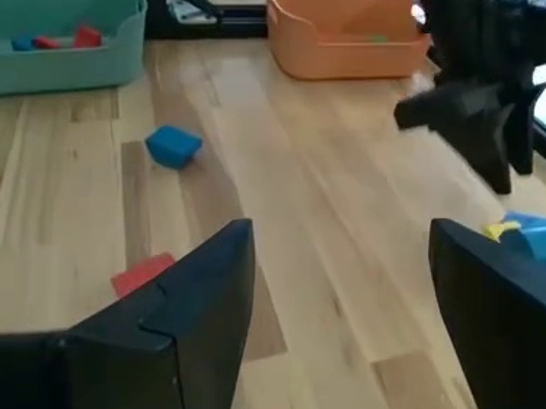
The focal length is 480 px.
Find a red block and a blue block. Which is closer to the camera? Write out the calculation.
Red block: pixel (88, 37), depth ≈ 51.6 cm
Blue block: pixel (172, 146), depth ≈ 39.2 cm
Compare the depths: 39.2 < 51.6
Closer to the camera: blue block
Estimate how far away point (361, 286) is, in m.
0.33
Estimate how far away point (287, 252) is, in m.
0.34
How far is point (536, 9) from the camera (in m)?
0.31
